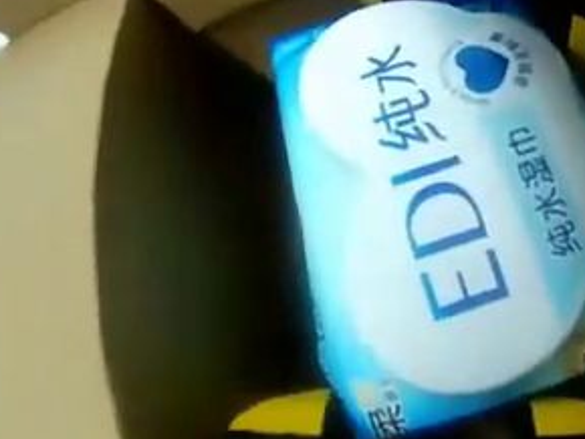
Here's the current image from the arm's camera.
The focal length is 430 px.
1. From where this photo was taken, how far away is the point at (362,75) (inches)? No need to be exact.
Approximately 4 in
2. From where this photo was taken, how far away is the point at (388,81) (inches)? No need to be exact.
Approximately 4 in
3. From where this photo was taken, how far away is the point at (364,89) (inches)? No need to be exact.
Approximately 4 in
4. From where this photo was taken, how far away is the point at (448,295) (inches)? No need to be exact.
Approximately 3 in
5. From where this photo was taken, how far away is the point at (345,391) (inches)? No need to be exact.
Approximately 4 in
